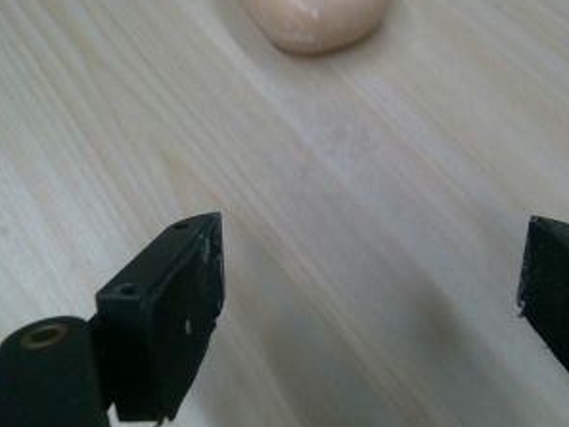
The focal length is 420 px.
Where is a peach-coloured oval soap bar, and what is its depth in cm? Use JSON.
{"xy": [315, 12], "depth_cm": 13.6}
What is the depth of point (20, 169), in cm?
13.2
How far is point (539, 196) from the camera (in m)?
0.140
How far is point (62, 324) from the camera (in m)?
0.062
